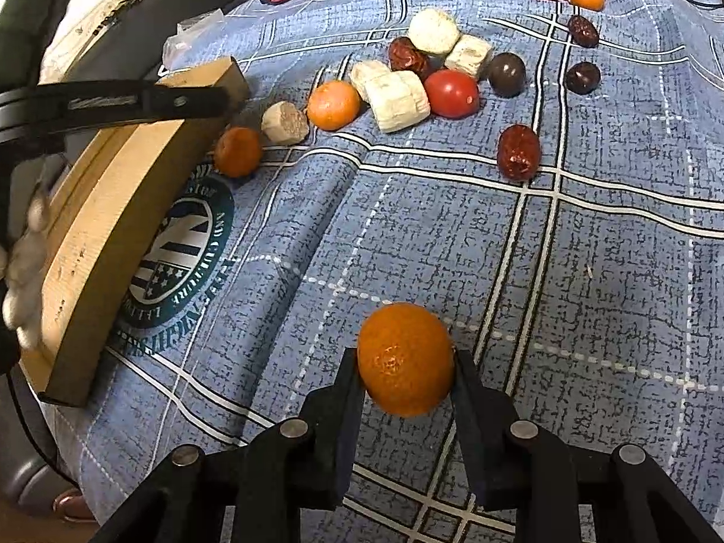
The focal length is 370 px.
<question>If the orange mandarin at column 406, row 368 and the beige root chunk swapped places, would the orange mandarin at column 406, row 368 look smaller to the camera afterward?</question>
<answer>yes</answer>
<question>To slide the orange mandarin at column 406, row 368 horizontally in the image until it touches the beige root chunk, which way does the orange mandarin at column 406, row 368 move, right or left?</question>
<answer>left</answer>
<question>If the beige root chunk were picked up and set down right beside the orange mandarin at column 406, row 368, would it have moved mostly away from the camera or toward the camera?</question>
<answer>toward the camera</answer>
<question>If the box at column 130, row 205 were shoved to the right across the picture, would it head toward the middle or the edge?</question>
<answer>the middle</answer>
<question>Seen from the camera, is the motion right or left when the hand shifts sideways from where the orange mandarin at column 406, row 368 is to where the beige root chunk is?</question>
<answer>left</answer>
